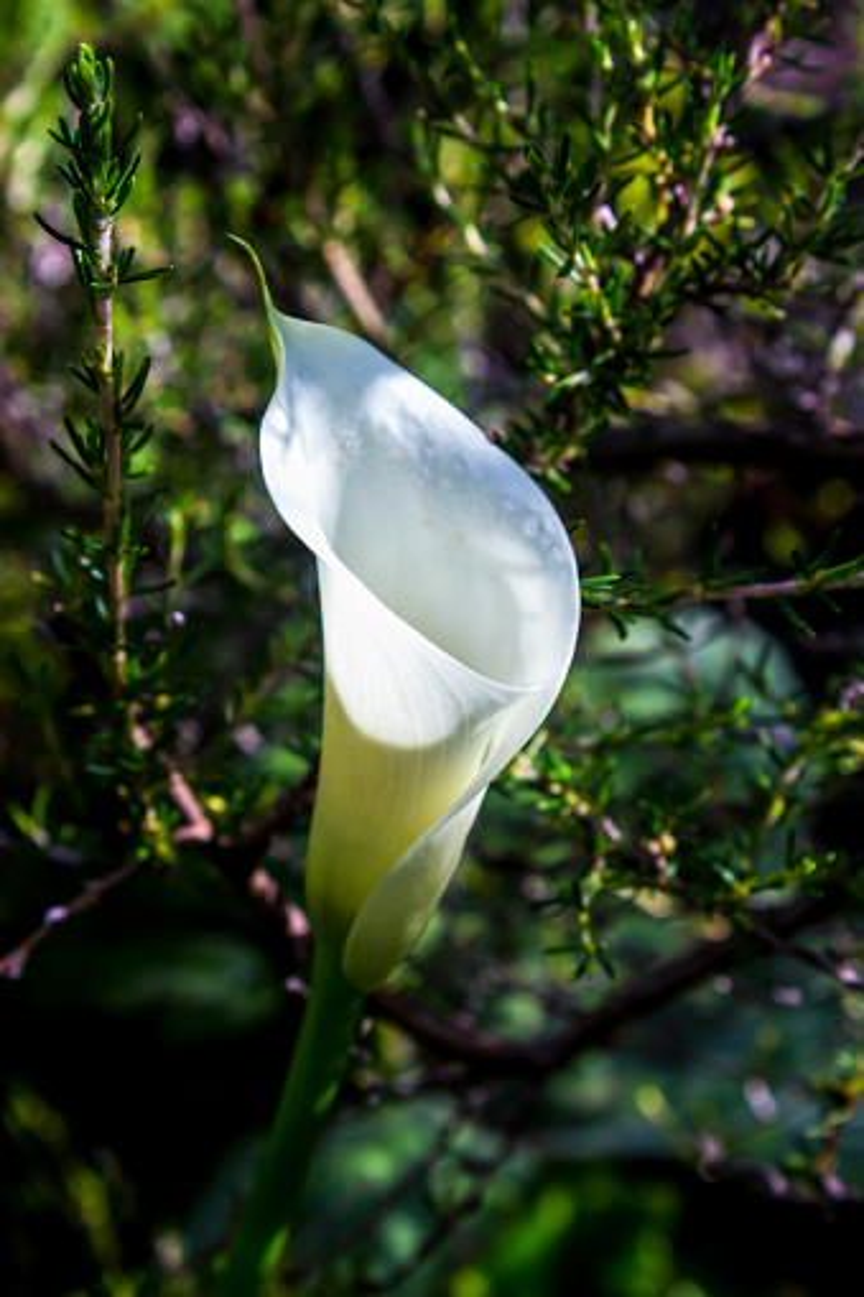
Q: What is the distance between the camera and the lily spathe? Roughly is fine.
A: 13 inches
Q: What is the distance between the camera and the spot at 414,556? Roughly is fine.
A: 13 inches
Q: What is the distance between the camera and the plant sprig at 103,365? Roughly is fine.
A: 11 inches
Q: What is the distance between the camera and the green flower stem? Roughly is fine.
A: 13 inches
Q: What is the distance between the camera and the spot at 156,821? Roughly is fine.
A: 14 inches
